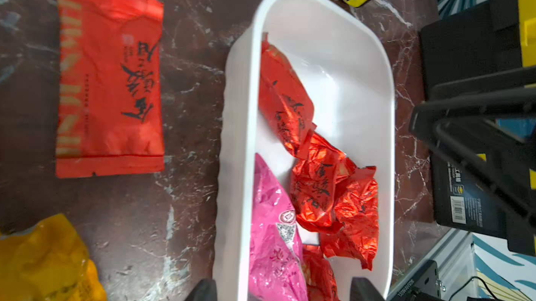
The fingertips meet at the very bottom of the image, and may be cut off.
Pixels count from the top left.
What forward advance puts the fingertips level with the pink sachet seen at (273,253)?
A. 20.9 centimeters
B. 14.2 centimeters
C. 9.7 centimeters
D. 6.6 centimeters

D

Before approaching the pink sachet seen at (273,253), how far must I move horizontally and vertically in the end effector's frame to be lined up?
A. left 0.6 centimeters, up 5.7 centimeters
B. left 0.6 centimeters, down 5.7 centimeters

B

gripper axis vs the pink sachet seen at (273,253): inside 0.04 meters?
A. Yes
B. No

B

